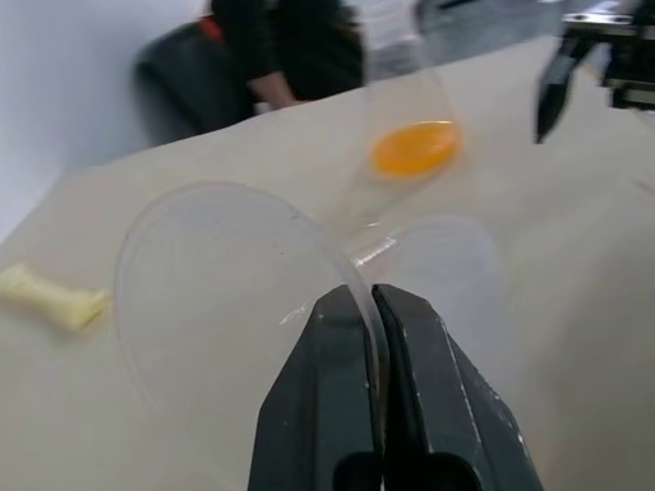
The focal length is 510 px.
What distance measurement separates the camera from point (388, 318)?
0.259ft

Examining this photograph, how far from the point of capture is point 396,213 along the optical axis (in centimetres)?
46.9

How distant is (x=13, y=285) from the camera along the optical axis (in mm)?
563

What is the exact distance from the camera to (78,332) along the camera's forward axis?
47.0cm

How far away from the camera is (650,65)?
0.271 meters

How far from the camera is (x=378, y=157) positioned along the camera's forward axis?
0.542 m

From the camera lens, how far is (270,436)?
2.39 inches

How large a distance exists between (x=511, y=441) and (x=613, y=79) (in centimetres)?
28.8

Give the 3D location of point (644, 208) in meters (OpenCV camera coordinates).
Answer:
(0.237, -0.028, 0.375)

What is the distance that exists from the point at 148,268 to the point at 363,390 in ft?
0.269

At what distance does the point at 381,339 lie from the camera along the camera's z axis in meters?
0.078

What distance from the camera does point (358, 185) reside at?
53.1cm

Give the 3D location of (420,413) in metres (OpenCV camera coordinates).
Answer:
(0.011, 0.021, 0.060)

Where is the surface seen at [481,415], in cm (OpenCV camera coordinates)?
(1.9, 2.1, 6.2)
